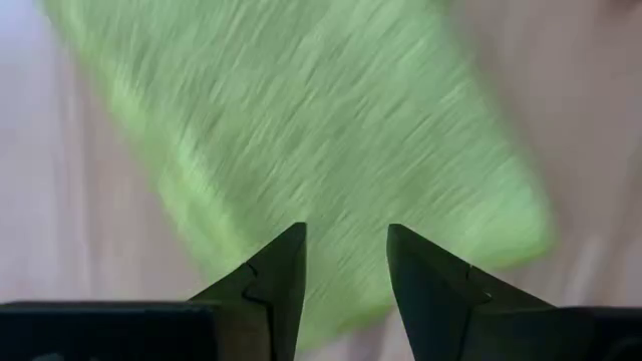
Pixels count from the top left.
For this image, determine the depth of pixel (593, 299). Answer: 15.1 centimeters
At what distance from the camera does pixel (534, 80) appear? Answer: 13.5 centimeters
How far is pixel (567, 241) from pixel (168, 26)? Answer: 20.1 centimeters
